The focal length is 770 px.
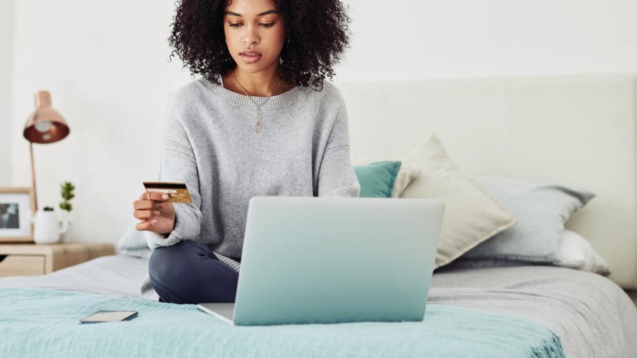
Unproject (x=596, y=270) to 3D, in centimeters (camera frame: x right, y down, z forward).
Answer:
(87, 29, 249)

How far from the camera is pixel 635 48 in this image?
2744mm

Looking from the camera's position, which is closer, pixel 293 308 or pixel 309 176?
pixel 293 308

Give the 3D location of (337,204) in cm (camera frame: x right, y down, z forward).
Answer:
(3, 4, 108)

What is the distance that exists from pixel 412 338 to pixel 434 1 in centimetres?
215

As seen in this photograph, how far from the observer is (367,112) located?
9.59ft

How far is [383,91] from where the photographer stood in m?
2.91

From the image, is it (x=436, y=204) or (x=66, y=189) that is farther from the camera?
(x=66, y=189)

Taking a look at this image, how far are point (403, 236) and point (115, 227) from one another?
236 centimetres

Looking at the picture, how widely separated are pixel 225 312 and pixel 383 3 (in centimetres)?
200

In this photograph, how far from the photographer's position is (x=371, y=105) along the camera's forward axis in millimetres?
2921

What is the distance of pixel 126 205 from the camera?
128 inches

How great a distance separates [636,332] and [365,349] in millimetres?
1419

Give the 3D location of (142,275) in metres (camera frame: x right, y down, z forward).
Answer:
(-0.54, 0.30, 2.36)

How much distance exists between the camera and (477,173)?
9.23ft

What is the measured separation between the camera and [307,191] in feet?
5.70

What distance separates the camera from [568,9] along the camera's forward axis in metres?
2.82

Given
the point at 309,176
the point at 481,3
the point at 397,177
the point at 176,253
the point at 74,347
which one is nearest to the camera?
the point at 74,347

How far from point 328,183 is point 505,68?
1353 mm

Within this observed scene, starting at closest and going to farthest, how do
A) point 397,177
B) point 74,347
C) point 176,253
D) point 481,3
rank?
point 74,347, point 176,253, point 397,177, point 481,3

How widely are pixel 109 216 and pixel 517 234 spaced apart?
1724mm

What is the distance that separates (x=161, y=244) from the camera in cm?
151

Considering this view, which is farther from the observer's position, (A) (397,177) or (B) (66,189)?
(B) (66,189)
